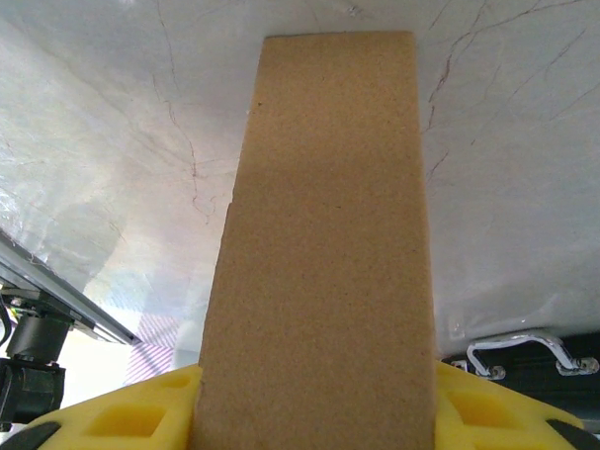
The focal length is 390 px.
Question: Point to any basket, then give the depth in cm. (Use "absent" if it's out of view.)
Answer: absent

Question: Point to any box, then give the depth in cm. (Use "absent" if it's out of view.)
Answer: (324, 247), 8.2cm

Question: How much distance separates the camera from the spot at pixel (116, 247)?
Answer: 27.9cm

